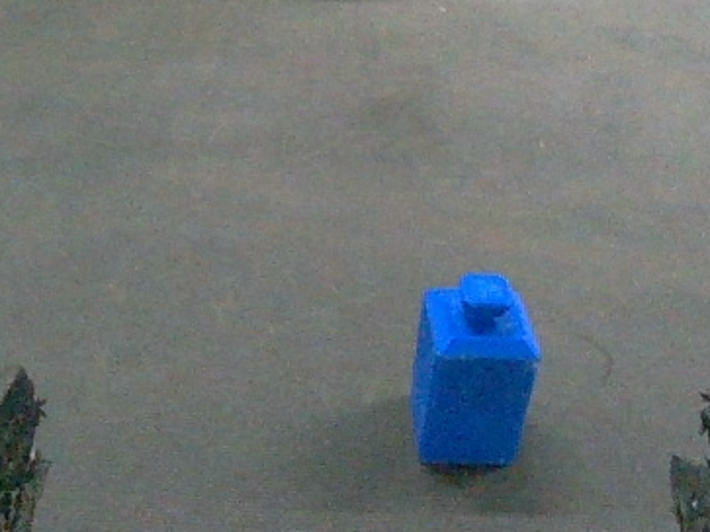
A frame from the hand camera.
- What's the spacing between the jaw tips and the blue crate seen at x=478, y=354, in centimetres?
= 24.5
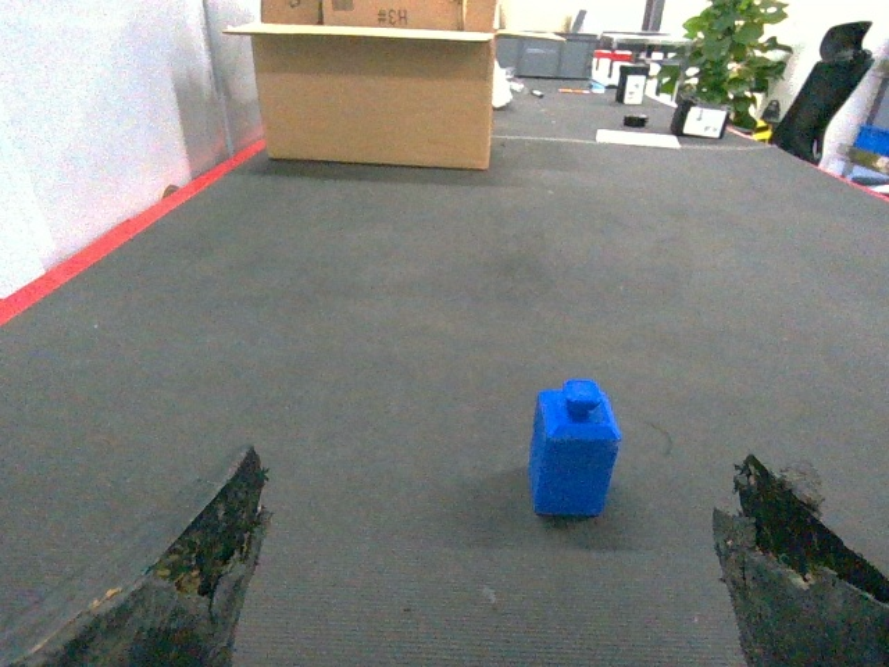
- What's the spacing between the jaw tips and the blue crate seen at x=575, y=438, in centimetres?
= 24.5
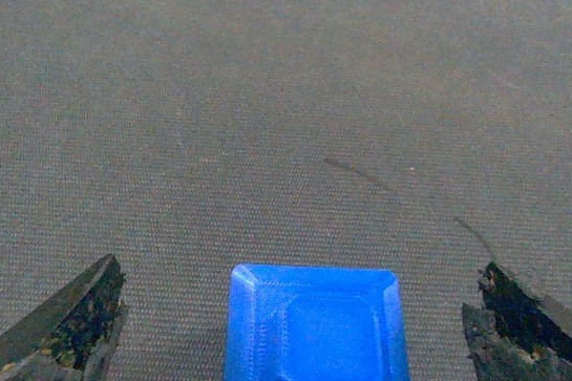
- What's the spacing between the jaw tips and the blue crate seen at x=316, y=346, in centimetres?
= 1.8
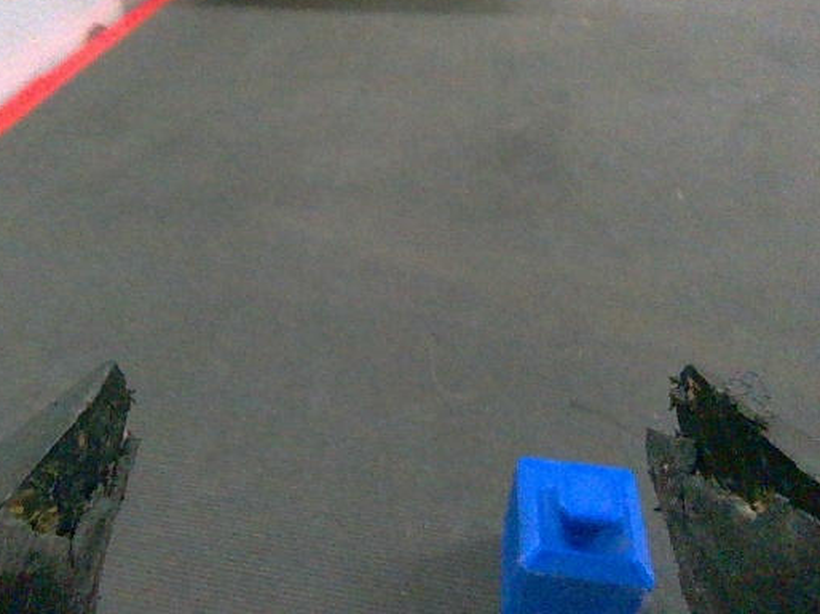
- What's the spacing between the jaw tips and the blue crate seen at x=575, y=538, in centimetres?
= 16.8
